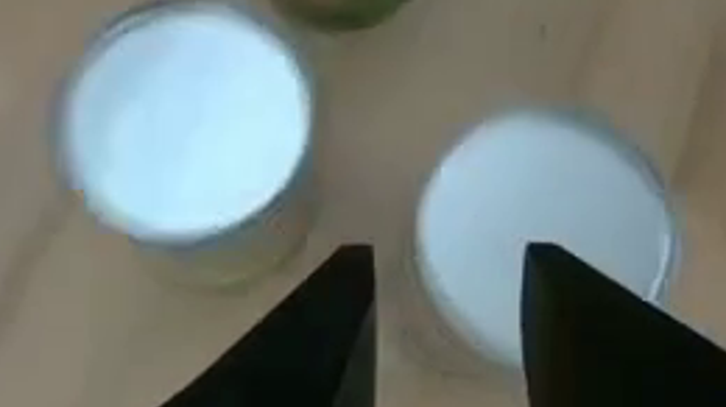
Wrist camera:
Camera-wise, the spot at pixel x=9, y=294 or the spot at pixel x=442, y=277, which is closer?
The spot at pixel x=442, y=277 is nearer the lens.

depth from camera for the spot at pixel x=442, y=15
Estimated at 0.353m.

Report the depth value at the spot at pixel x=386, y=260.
The spot at pixel x=386, y=260 sits about 0.343m away.

